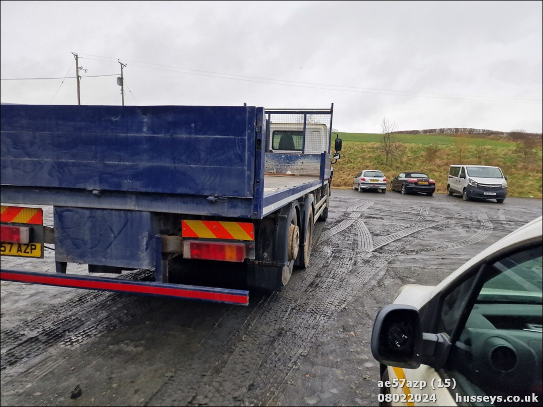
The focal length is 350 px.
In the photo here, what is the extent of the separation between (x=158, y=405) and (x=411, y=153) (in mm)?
12646

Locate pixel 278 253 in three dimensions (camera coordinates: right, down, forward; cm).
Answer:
(8, 55, 385)

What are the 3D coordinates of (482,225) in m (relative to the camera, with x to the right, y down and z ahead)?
(6.64, 0.70, 11.02)

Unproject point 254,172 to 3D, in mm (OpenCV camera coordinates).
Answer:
(-133, -239, 2711)

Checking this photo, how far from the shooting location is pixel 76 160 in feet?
8.91

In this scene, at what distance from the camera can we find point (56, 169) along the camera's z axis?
2721mm

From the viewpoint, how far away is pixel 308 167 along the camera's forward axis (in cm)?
860

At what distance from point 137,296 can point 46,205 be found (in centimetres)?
197

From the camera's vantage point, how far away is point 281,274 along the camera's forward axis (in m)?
3.96

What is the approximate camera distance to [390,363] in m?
1.45

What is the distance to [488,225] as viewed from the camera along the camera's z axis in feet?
36.0

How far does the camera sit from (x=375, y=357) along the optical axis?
4.83ft

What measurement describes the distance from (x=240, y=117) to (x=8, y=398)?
2.53m

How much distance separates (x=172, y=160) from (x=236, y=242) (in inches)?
34.1

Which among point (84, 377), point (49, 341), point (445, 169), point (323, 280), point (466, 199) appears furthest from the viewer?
point (466, 199)

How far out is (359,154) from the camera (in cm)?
2288

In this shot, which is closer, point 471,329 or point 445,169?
point 471,329

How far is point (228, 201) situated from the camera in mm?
2777

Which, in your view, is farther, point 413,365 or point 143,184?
point 143,184

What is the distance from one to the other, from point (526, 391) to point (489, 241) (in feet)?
27.1

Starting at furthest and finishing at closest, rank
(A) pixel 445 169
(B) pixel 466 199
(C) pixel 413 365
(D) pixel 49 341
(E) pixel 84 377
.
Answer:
(B) pixel 466 199 → (A) pixel 445 169 → (D) pixel 49 341 → (E) pixel 84 377 → (C) pixel 413 365

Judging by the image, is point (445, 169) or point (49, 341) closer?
point (49, 341)

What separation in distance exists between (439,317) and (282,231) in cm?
235
